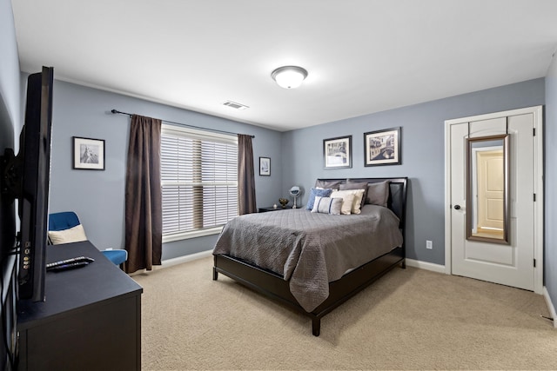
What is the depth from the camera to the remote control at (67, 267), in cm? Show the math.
Opposite edges: (46, 270), (91, 263)
True span parallel to the image plane ≈ 23.3 cm
Span in the image = sqrt((91 - 46)^2 + (270 - 263)^2) = 46 px
Focal length ≈ 250 px
Distance from the camera = focal length * true span / span in the image = 250 * 23.3 / 46 = 126.6 cm
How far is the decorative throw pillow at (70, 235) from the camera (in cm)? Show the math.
Opposite edges: (49, 240), (85, 232)
True span parallel to the image plane ≈ 37.2 cm
Span in the image = sqrt((85 - 49)^2 + (240 - 232)^2) = 37 px
Distance from the camera = focal length * true span / span in the image = 250 * 37.2 / 37 = 251.4 cm
